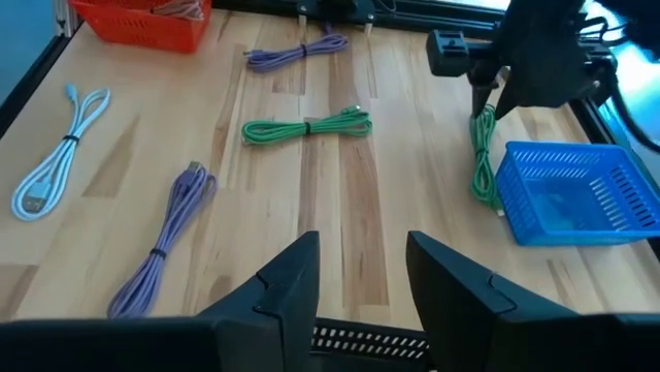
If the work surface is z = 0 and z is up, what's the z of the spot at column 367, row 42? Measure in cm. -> Its height is 0.0 centimeters.
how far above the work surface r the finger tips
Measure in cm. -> I'd estimate 21.3 centimeters.
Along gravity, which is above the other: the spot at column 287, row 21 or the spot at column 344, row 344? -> It's the spot at column 344, row 344.
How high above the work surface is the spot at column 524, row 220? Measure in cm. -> Its height is 3.1 centimeters.
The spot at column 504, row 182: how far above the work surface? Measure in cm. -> Its height is 2.4 centimeters.
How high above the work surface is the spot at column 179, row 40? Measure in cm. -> It's 2.2 centimeters up.
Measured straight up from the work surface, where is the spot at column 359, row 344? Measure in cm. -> It's 2.7 centimeters up.
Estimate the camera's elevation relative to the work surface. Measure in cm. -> It's 31.3 centimeters up.
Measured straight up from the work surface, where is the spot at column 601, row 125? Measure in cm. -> Its height is 1.8 centimeters.
